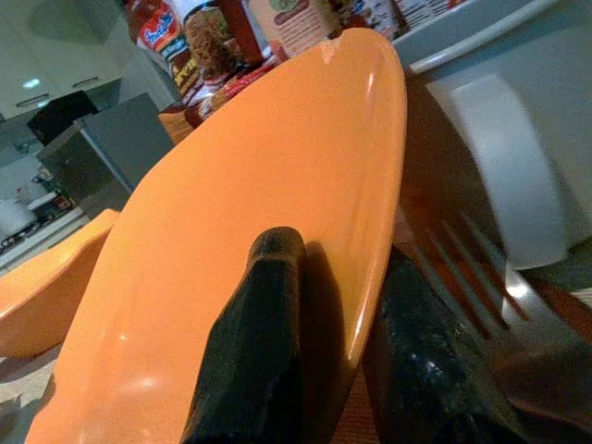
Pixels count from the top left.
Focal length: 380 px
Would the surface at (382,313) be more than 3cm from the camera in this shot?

yes

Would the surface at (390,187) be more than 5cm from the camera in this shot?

yes

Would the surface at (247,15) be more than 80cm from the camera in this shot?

no

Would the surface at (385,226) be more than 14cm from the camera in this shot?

no

